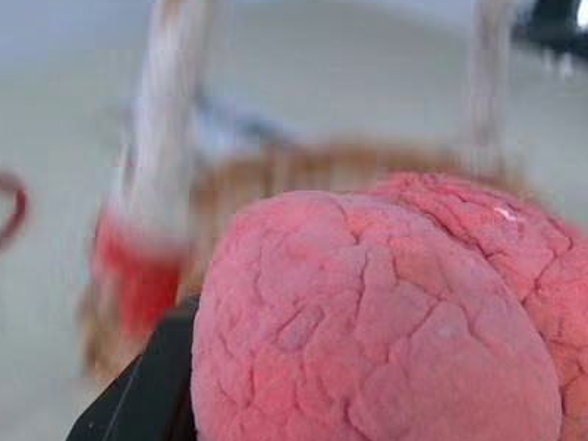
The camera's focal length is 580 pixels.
**Which object has the greater depth, the spot at (359,201) or the pink peach seen at (411,400)? Tell me briefly.**
My answer is the spot at (359,201).

**How far is the spot at (282,158) located from the pink peach seen at (411,400), in cm? Tell me briefly.**
I'd say 26.4 cm.

**Find the depth of the spot at (282,158). Answer in cm. Tell me briefly.**
The spot at (282,158) sits about 31.2 cm away.

**Pick the farther one: the spot at (179,384) or the spot at (154,71). Tell me briefly.**
It's the spot at (154,71).

**Estimate depth: the spot at (308,242). Answer in cm. Tell me briefly.**
I'd say 6.7 cm.

**please estimate depth for the spot at (188,56)
Answer in cm. Tell me briefly.**
The camera is 12.9 cm from the spot at (188,56).

